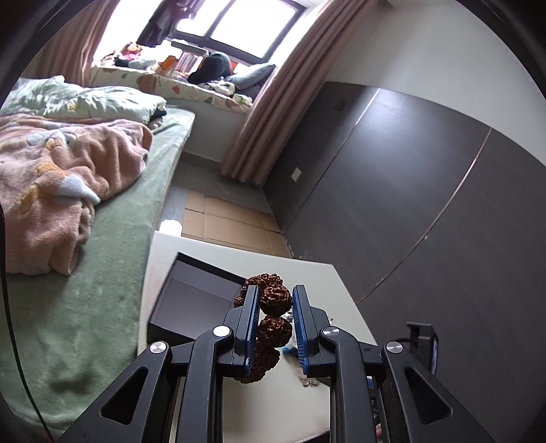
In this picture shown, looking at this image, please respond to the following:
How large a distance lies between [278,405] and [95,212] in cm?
42.3

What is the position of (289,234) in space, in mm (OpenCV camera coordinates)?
(98, -16, 1395)

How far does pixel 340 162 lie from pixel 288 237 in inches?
23.58

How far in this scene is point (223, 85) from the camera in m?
1.442

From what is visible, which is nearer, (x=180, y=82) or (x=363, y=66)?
(x=363, y=66)

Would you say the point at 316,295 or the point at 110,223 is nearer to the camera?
the point at 110,223

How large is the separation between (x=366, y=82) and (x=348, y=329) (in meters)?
1.405

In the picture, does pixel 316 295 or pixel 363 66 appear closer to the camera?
pixel 316 295

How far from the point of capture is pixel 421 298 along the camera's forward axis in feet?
1.920

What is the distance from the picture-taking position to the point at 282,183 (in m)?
1.624

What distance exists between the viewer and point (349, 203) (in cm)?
99.7

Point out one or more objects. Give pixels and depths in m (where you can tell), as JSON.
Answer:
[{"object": "brown rough-bead bracelet", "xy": [275, 302]}, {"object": "open black box", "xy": [191, 300], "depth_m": 0.272}]

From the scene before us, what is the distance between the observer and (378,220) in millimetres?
825

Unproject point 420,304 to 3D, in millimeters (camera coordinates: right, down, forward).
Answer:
(510, 236, 581)

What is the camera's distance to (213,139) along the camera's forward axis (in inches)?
61.16

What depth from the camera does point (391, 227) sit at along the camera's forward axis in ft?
2.513

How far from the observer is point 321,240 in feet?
3.654

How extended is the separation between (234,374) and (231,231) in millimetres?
1182
